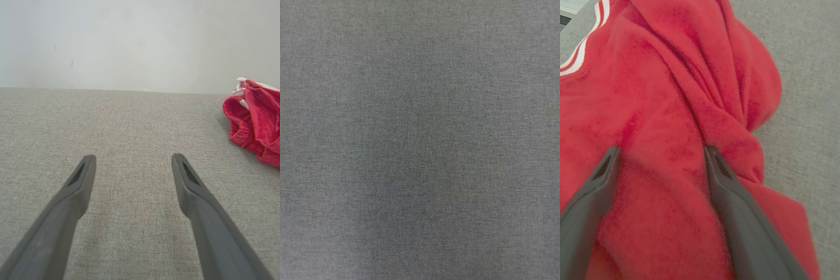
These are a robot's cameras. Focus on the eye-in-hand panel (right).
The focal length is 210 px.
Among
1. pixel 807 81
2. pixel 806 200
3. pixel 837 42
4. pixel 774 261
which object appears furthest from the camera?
pixel 837 42

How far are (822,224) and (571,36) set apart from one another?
0.690 ft

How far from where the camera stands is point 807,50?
154 mm

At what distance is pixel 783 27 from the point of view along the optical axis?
0.16 meters

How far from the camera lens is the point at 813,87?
0.14 metres

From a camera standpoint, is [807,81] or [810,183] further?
[807,81]

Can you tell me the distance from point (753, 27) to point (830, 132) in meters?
0.09

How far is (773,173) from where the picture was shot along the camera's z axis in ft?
0.37

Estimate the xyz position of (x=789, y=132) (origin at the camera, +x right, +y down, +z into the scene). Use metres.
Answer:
(0.049, -0.004, 0.124)

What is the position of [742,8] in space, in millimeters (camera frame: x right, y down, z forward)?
(33, -105, 171)

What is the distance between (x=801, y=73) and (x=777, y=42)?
0.03m

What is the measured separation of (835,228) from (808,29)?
0.455 feet

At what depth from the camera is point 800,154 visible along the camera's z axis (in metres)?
0.12

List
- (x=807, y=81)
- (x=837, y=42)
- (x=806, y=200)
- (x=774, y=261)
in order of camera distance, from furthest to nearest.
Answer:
(x=837, y=42) > (x=807, y=81) > (x=806, y=200) > (x=774, y=261)

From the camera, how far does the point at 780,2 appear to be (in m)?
0.18

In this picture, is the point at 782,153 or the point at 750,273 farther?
the point at 782,153

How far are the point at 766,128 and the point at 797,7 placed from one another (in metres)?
0.12

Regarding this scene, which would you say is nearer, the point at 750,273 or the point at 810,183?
the point at 750,273

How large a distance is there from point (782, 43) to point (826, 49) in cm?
3.0

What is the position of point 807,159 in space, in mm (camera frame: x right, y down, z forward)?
(56, 11, 118)

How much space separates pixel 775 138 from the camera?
121 millimetres

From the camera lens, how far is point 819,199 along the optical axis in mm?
110

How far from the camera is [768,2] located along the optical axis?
0.583ft
